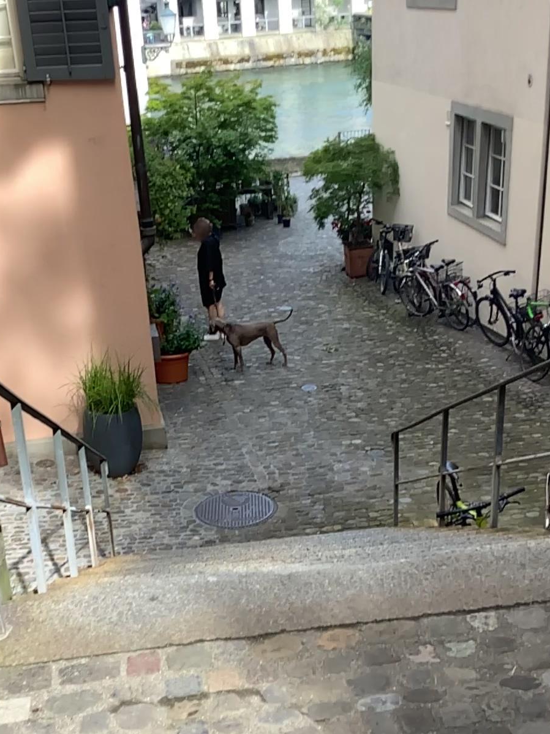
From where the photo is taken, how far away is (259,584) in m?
3.11

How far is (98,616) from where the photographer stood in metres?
3.01

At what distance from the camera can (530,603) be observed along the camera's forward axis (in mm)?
2940

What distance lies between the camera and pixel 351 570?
3164mm

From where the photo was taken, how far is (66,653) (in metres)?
2.75

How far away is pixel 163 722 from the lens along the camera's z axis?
2.48 meters

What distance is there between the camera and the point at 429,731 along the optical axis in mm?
2409

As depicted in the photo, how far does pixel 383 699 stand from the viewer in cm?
253
